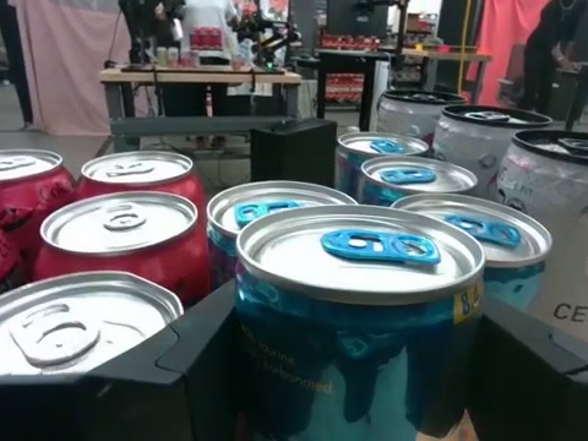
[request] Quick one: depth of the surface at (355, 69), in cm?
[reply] Depth: 326.8 cm.
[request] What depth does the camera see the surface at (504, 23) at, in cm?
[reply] Approximately 446.1 cm.
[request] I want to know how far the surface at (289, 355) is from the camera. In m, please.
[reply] Depth: 0.069 m.
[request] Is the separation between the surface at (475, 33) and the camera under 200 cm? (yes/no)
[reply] no
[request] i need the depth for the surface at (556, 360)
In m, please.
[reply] I'd say 0.060 m.
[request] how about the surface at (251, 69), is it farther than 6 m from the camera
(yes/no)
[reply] no
